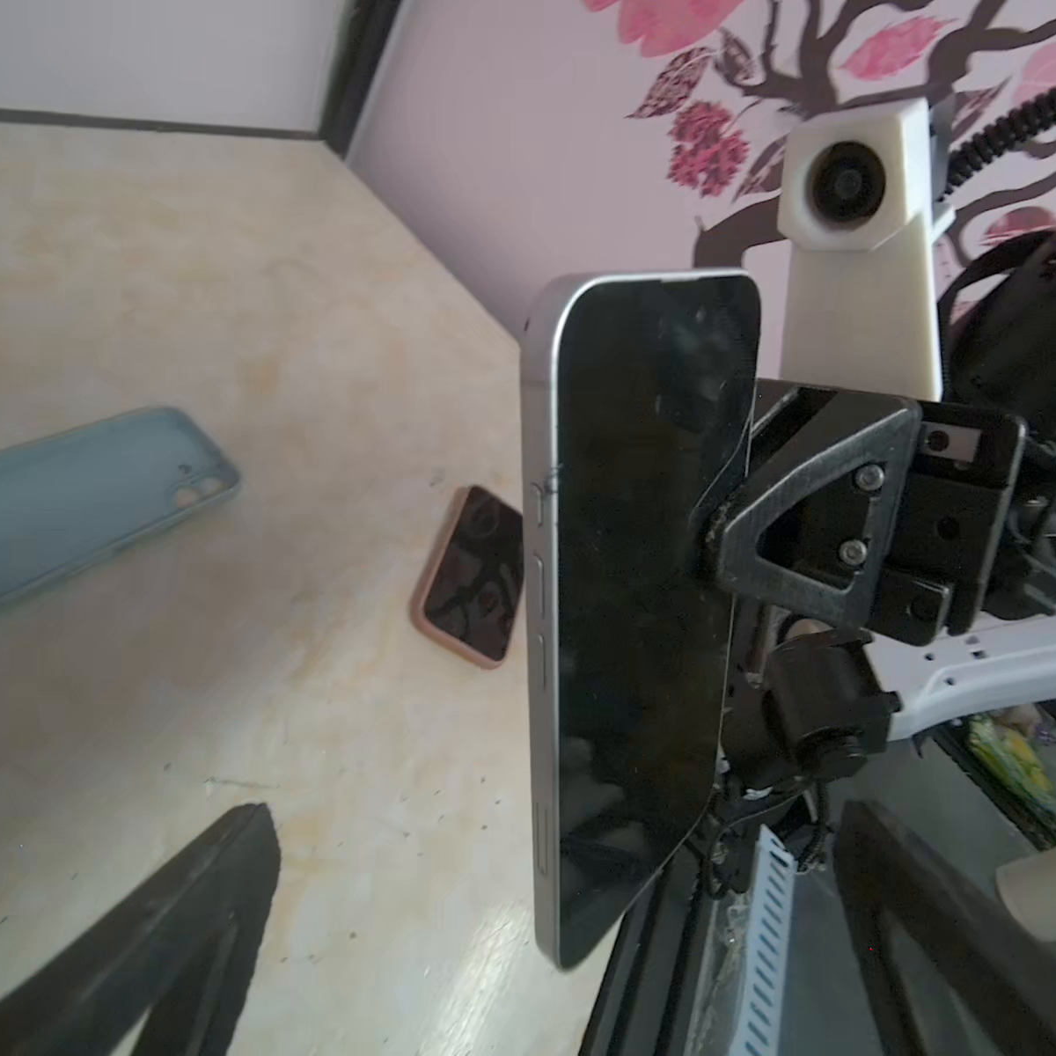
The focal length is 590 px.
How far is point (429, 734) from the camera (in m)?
0.371
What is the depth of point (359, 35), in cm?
70.4
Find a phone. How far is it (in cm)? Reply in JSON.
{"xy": [641, 346], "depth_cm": 10.0}
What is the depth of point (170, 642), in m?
0.317
